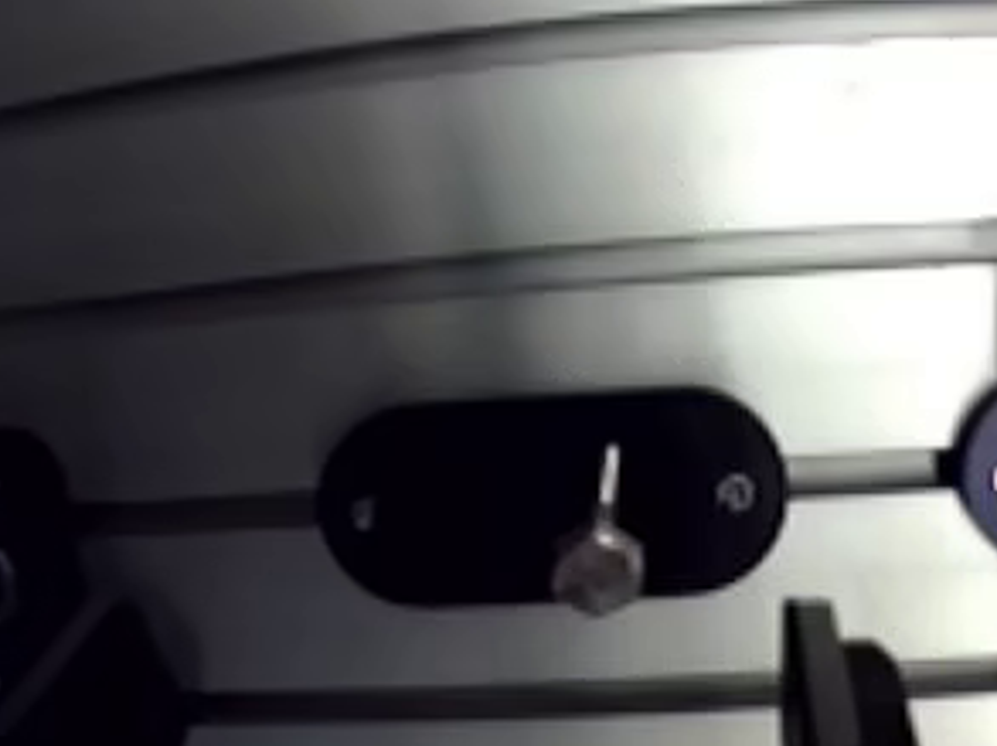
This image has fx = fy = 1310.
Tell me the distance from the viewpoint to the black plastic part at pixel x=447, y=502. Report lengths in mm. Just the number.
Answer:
279
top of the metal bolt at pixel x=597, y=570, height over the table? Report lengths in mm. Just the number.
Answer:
52
